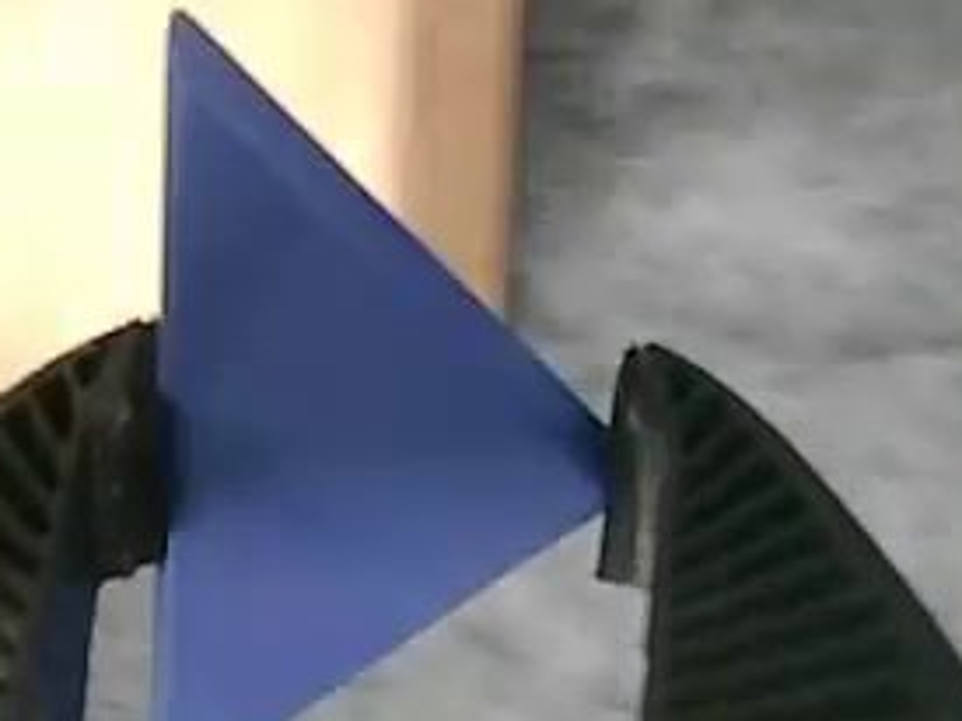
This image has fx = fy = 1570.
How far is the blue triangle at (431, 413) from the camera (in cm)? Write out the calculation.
Real span ≈ 3.1 cm
Edge pixels: (168, 409), (591, 417)
Span in pixels = sqrt((591 - 168)^2 + (417 - 409)^2) = 423 px
Distance = focal length * real span / span in pixels = 1570 * 3.1 / 423 = 11.5 cm
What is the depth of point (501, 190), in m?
0.16
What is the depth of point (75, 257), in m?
0.16
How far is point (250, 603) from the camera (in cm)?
12.6
